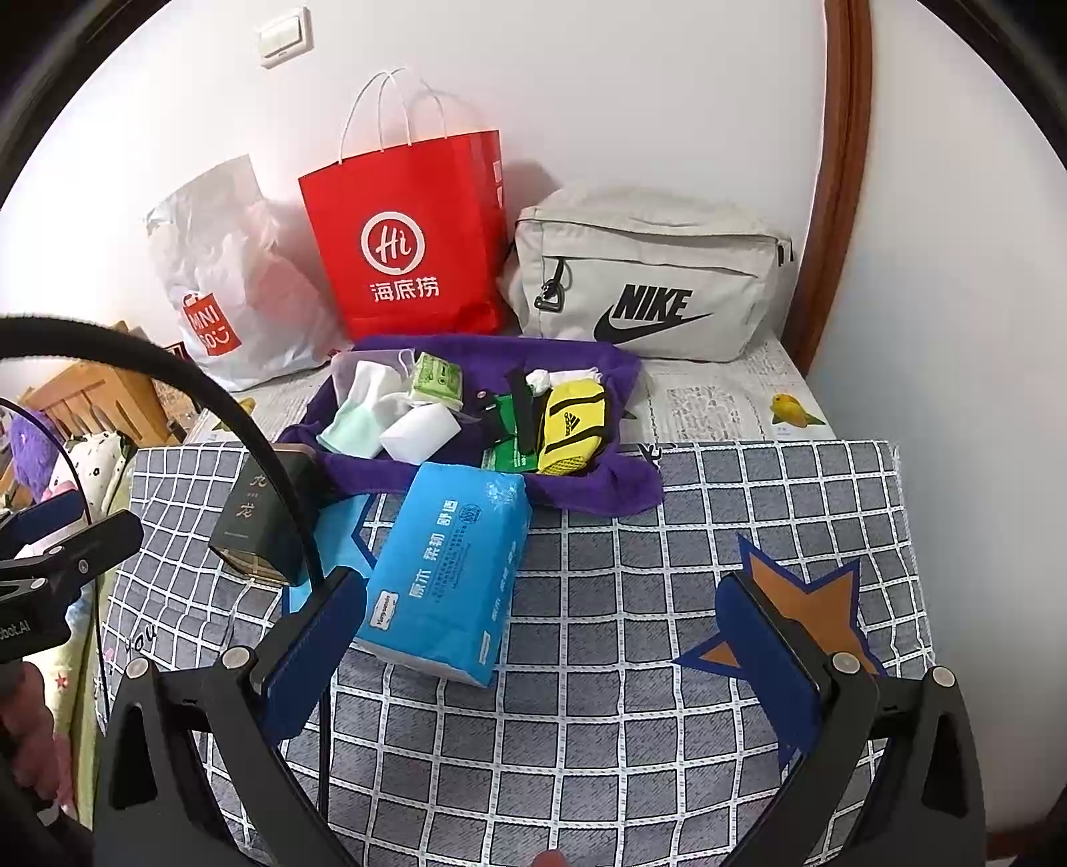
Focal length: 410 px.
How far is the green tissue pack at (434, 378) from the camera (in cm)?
42.6
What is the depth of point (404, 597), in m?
0.24
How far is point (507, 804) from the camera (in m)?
0.19
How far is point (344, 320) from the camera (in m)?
0.52
